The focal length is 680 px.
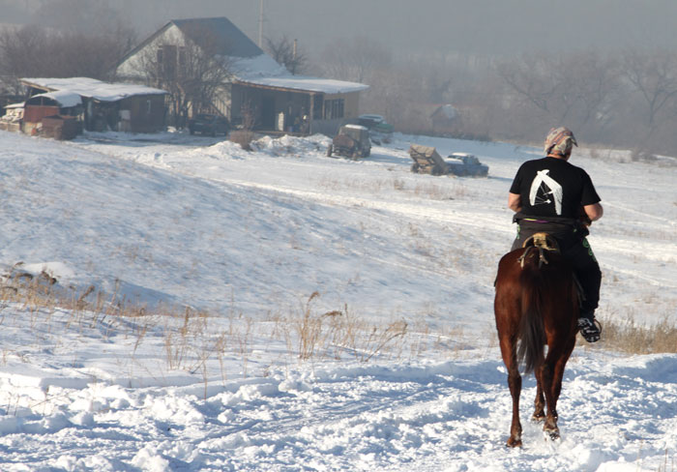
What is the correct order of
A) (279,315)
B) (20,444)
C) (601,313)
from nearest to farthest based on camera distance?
(20,444)
(279,315)
(601,313)

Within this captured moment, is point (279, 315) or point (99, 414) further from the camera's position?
point (279, 315)

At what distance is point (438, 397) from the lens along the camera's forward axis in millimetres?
6078

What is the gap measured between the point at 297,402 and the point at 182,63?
56.8 meters

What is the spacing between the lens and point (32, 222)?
49.7 feet

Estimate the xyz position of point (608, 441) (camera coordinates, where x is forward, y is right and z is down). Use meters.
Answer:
(4.99, 1.97, 1.50)

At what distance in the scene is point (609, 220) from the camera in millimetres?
27812

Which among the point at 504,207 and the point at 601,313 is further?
the point at 504,207

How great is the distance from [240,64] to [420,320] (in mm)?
50391

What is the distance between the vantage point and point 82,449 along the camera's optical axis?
426cm

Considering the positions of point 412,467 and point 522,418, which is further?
point 522,418

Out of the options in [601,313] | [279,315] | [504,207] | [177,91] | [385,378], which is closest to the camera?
[385,378]

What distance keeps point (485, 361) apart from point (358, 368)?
1653mm

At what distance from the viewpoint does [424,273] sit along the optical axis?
18188mm

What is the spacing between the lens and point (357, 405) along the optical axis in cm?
559

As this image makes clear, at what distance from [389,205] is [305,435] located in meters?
22.5

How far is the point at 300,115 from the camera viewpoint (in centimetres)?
5678

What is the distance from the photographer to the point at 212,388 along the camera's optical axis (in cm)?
554

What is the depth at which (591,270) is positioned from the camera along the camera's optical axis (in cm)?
526

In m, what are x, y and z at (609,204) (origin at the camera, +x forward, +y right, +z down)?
(32.00, 12.70, -1.47)

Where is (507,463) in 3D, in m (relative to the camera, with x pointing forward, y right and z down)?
(4.55, 1.12, 1.52)

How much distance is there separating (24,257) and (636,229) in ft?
70.3

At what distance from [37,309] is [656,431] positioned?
6.73m
